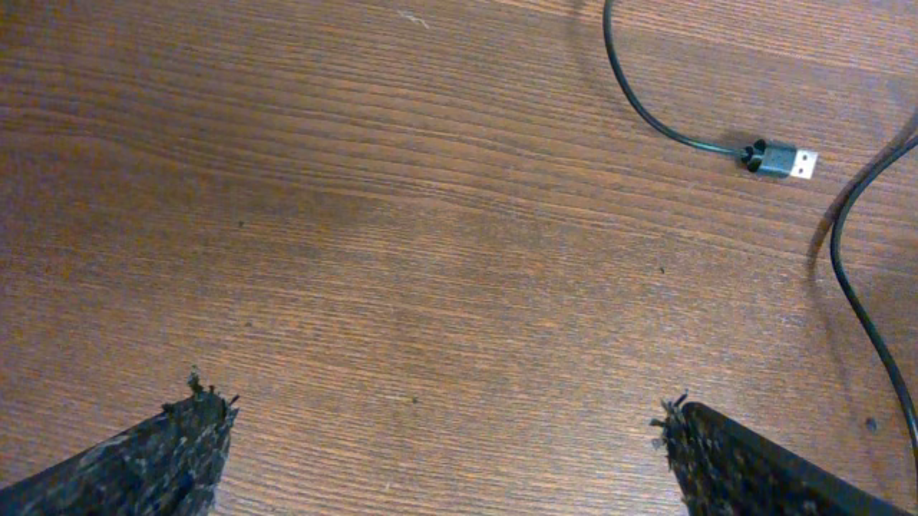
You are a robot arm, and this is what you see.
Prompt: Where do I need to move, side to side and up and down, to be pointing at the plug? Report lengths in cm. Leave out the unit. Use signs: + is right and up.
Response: (+14.4, +2.1)

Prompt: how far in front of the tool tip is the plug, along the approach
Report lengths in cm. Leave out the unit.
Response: 13.7

